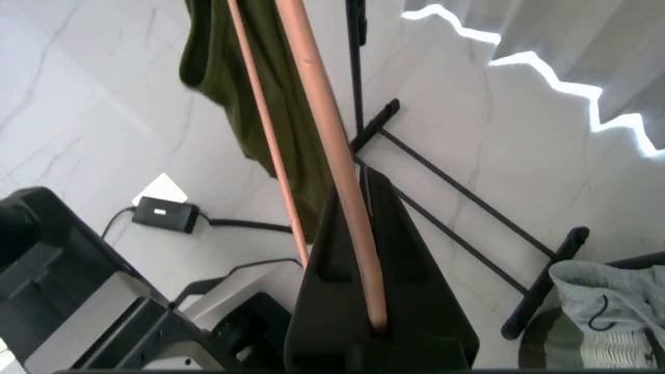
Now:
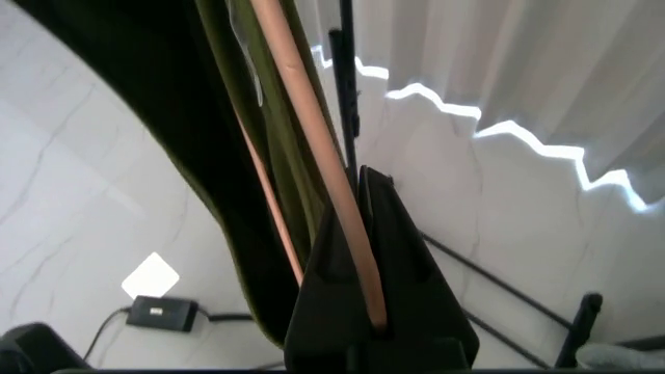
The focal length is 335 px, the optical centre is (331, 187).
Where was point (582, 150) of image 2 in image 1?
[599, 89]
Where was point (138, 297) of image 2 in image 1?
[143, 198]
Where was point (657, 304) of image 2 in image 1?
[640, 243]
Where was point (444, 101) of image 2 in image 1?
[463, 25]
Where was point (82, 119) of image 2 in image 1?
[84, 22]
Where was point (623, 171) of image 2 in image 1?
[638, 116]
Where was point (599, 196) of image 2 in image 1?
[607, 138]
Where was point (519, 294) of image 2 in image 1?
[508, 223]
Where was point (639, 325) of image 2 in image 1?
[618, 260]
